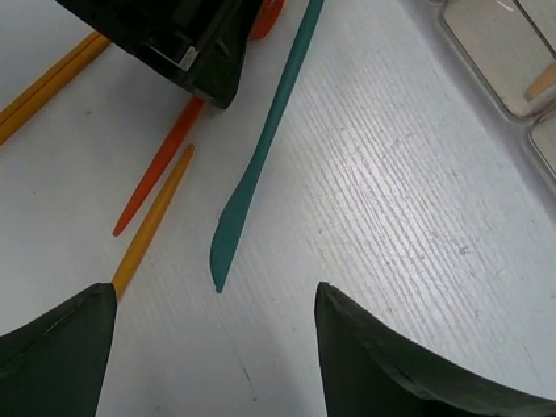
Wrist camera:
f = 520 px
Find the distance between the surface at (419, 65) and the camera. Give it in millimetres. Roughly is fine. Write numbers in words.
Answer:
two hundred eighty-five millimetres
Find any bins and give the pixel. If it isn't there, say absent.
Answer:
(525, 36)
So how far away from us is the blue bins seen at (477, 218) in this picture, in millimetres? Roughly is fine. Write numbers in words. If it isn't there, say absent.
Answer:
absent
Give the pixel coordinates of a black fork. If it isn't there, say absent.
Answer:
absent
